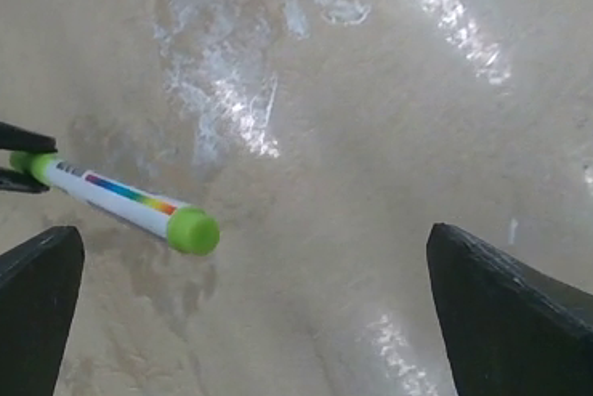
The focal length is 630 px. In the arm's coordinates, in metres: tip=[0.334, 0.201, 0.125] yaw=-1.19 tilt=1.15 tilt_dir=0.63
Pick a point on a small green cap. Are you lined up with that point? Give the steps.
Small green cap: pixel (193, 233)
Going straight down, the gripper lands at: (251, 239)
Offset right in the image ~ -0.002 m
Offset up in the image ~ 0.000 m
Image right, in the arm's axes = (cos(yaw), sin(yaw)) = (cos(-1.19), sin(-1.19)) = (0.372, -0.928)
Image up, in the arm's axes = (-sin(yaw), cos(yaw)) = (0.928, 0.372)
Move = offset right * image right + offset up * image up = -0.002 * (0.372, -0.928) + 0.000 * (0.928, 0.372) = (-0.001, 0.002) m
New position = tip + move = (0.334, 0.201) + (-0.001, 0.002) = (0.333, 0.203) m
Distance to move = sqrt((-0.001)**2 + 0.002**2) = 0.002 m
Lined up (within 0.02 m)? 0.002 < 0.02, so yes
